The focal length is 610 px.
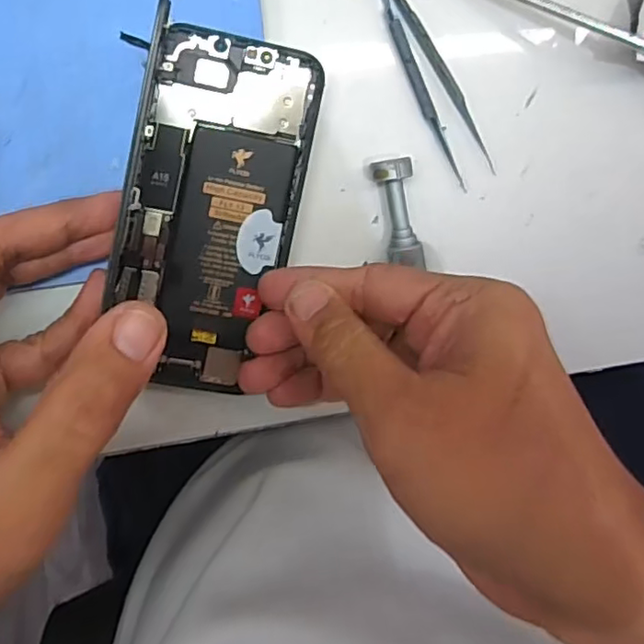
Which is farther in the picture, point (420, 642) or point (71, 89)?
point (420, 642)

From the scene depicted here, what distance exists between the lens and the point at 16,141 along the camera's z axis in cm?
22.7

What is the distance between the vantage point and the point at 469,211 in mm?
282

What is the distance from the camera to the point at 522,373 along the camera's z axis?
19.5 cm

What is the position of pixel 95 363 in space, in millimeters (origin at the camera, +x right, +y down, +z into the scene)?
(-63, 10, 169)

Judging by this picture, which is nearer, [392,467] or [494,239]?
[392,467]

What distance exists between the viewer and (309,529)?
0.310 meters

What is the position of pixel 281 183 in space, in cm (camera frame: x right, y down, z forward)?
(-1.7, -5.9, 24.8)

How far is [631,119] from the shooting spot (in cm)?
28.7

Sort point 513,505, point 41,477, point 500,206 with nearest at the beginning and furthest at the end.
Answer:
point 41,477, point 513,505, point 500,206

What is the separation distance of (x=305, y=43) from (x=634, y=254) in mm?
184

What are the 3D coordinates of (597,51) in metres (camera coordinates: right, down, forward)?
(0.129, -0.128, 0.276)

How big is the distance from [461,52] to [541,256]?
102 mm

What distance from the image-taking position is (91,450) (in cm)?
16.7

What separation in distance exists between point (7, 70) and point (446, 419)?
0.208 meters

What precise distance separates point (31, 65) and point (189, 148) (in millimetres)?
72

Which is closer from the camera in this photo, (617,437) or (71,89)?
(71,89)

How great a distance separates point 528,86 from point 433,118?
49mm

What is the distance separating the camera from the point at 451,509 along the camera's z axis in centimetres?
19.3

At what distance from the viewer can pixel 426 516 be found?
0.645 feet

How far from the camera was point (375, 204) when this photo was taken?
10.72 inches

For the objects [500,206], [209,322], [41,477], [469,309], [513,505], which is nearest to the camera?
[41,477]

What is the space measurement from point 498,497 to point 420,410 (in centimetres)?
3.0
